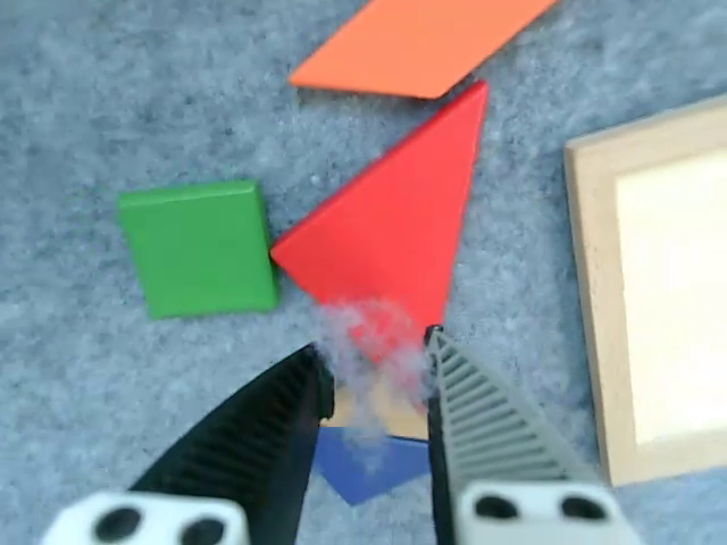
- Camera-to-pixel x=84, y=418 range?
- Roughly 16.9 centimetres from the viewpoint.
- Estimate how far from the lens pixel x=624, y=196 is.
- Pixel x=624, y=196 sits about 13.2 centimetres away.
- Find the depth of pixel x=260, y=203.
- Pixel x=260, y=203 sits about 12.8 centimetres away.
- Please tell me the depth of the green square at pixel x=199, y=249 as seen from the camera.
- I'd estimate 13.1 centimetres.
- What depth would a depth sensor at the camera report for pixel x=74, y=257?
- Maybe 14.3 centimetres.
